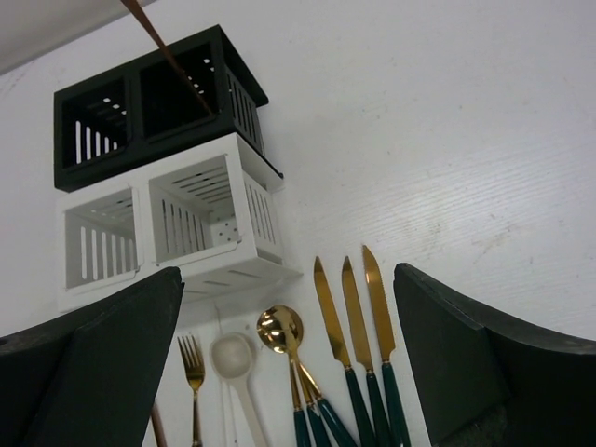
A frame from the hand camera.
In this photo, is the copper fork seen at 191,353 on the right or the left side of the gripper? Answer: left
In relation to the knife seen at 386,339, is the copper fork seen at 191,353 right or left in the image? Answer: left
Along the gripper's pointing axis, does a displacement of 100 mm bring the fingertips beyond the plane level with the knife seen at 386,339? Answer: yes
